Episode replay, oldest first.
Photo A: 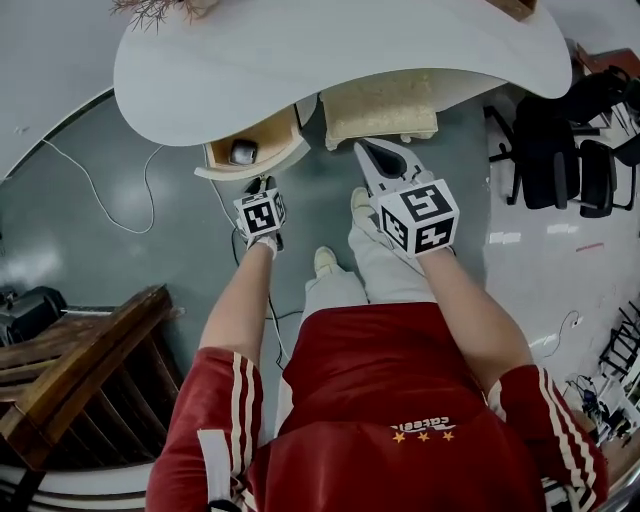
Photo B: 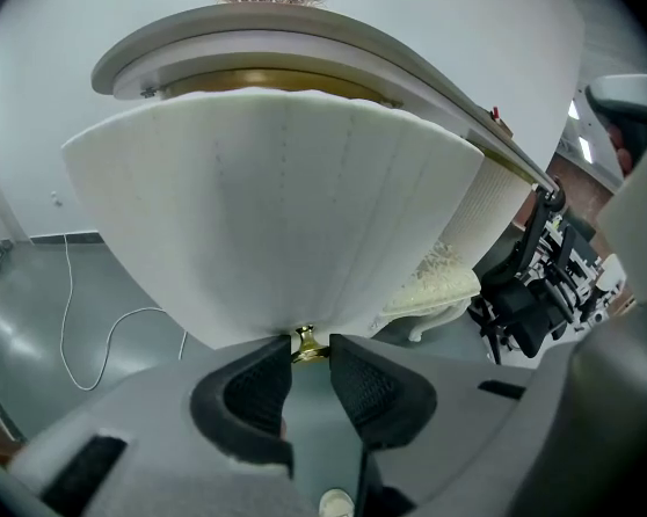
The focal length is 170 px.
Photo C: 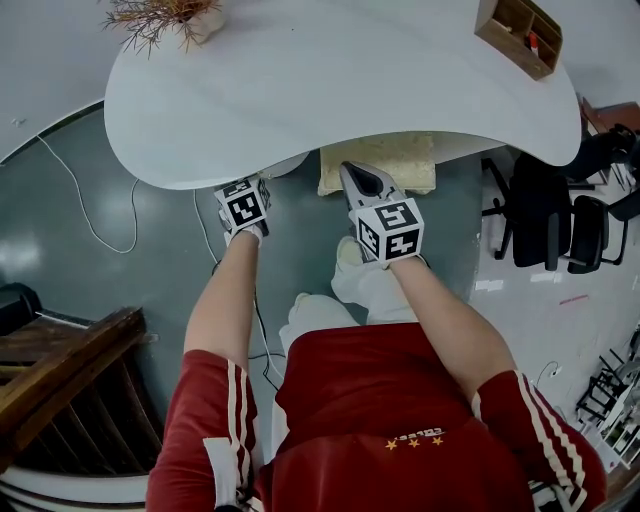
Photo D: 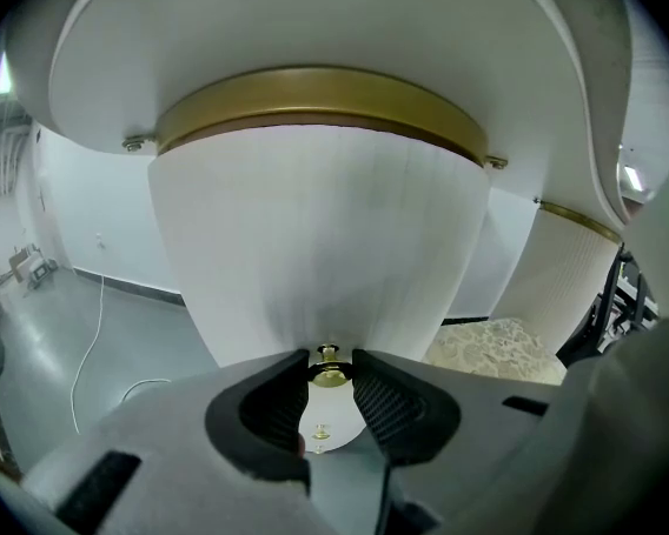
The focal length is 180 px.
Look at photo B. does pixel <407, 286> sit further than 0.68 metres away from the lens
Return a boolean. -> False
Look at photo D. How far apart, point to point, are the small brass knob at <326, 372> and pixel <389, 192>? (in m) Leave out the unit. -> 0.093
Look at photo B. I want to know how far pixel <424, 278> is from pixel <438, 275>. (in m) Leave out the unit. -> 0.052
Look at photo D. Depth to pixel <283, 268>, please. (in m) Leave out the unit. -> 0.074
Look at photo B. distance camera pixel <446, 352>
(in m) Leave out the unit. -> 0.692
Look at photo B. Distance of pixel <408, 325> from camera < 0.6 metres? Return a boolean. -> False
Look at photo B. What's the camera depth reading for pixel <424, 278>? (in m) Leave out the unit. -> 0.386
